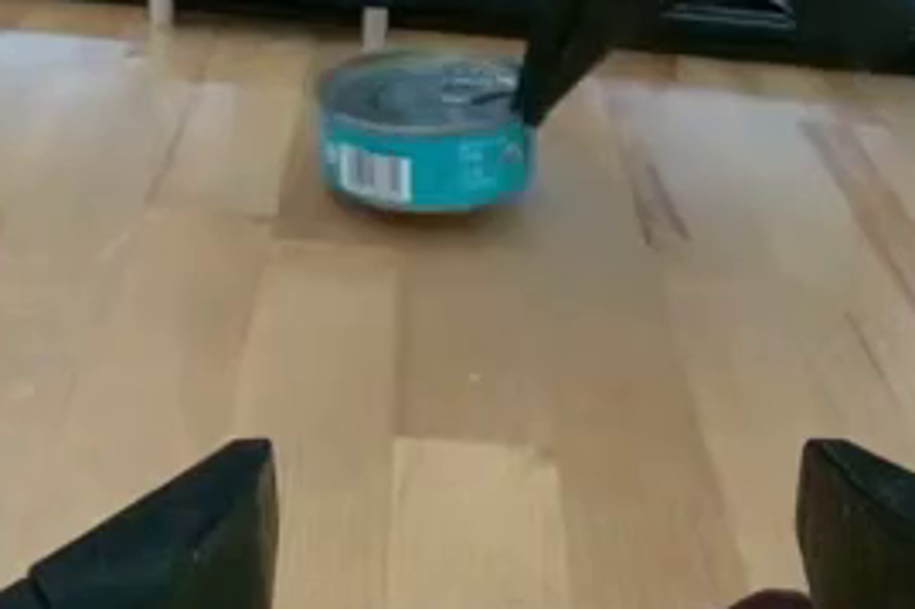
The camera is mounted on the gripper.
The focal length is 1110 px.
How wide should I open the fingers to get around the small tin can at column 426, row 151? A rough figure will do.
0.08m
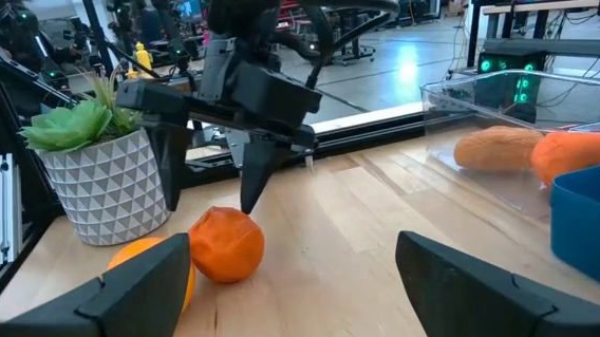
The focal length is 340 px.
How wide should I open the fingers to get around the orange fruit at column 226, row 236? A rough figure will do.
0.07m
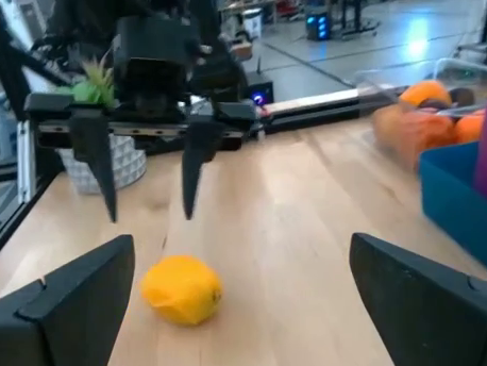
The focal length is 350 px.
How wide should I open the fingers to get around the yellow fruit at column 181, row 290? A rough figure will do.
0.06m
